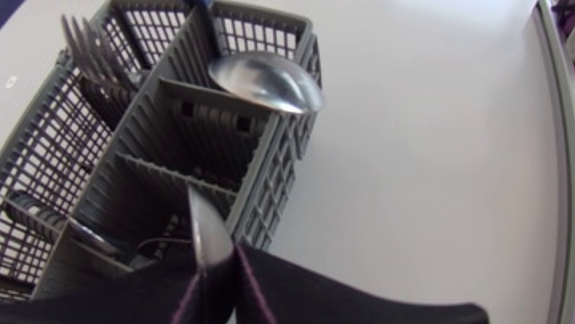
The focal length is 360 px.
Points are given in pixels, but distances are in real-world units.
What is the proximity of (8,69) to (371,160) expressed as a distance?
448mm

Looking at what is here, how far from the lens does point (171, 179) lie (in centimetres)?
17.7

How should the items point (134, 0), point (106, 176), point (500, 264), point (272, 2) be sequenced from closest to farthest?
point (106, 176) → point (134, 0) → point (500, 264) → point (272, 2)

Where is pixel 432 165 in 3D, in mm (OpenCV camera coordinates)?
(120, 3, 284)

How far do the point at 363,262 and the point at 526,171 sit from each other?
6.97 inches

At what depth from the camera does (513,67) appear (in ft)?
1.08

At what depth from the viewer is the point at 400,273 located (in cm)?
24.8

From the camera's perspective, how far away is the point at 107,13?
21.7 centimetres

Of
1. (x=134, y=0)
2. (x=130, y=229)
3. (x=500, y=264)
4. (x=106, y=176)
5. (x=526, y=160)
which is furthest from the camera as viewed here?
(x=526, y=160)

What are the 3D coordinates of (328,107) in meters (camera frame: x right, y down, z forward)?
(0.036, -0.046, 0.310)

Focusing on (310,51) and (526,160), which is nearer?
(310,51)

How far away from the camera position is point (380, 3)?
14.53 inches

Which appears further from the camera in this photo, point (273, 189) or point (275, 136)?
point (273, 189)

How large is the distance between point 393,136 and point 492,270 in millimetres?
139

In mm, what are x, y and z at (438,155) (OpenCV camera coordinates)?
(128, -5, 287)

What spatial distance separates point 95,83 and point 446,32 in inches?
13.52

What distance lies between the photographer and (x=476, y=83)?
319 mm

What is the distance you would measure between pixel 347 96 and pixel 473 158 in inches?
4.93

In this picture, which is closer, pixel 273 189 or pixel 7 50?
pixel 273 189

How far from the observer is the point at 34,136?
0.19 m

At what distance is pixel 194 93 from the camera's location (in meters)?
0.19

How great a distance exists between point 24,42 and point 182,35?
0.36 meters

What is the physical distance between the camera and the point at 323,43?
1.124 ft
